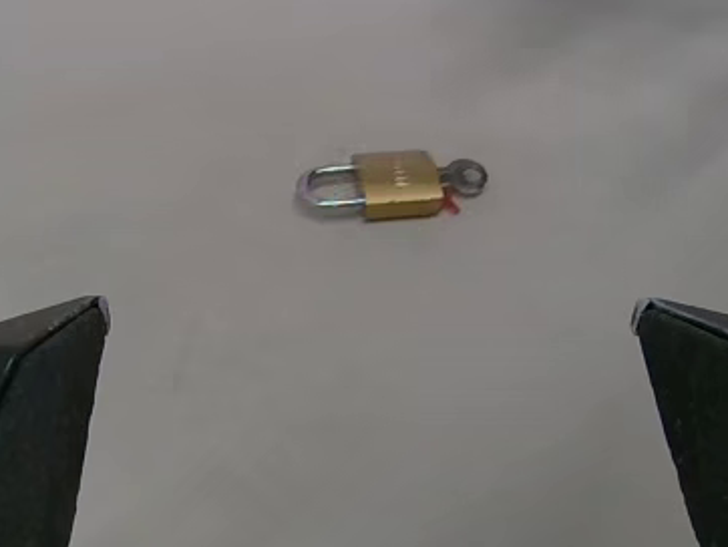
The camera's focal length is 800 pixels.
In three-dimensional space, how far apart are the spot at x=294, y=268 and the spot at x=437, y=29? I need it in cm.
Close to 13.0 cm.

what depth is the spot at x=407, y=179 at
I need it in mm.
The spot at x=407, y=179 sits about 229 mm away.

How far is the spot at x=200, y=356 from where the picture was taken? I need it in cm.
Roughly 18.4 cm from the viewpoint.

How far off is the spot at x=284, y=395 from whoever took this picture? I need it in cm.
Depth: 17.8 cm.

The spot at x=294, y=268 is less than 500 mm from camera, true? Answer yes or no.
Yes

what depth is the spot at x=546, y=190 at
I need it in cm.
Approximately 23.3 cm.

